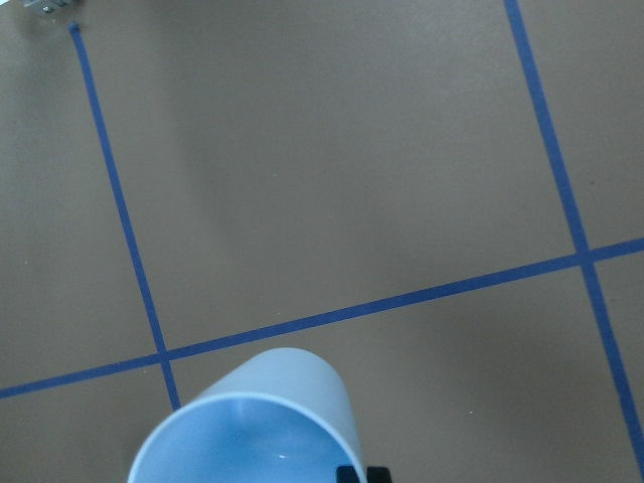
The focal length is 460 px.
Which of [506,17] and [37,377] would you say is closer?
[506,17]

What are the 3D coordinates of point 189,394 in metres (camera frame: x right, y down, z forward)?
(-0.130, 0.153, 0.457)

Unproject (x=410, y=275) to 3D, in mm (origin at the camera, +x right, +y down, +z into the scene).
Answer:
(77, 31, 405)

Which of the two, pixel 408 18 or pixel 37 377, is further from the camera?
pixel 37 377

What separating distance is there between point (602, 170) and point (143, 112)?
0.417 m

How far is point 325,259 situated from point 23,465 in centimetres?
41.1

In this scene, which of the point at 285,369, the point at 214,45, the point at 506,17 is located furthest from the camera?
the point at 214,45

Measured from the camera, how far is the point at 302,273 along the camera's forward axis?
1.402 feet

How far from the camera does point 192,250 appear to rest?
452mm

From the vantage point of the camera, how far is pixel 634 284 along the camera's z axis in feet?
1.198

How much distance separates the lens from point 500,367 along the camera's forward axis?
0.390 metres

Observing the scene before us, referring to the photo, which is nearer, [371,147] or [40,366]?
[371,147]

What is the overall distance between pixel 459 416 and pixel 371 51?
0.325 metres

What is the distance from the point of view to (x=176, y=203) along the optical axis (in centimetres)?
45.5

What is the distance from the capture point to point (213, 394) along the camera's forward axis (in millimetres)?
157

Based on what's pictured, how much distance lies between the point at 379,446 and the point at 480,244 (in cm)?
20.0

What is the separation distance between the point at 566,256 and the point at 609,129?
10.5cm

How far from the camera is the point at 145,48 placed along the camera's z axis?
1.503ft

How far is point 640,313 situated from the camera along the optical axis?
365 millimetres

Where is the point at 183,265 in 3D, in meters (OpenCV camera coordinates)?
(-0.136, 0.025, 0.455)

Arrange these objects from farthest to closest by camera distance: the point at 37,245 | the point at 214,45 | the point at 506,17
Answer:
the point at 37,245
the point at 214,45
the point at 506,17

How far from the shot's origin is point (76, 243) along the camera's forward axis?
48.2 centimetres

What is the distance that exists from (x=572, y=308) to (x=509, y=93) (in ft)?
0.601
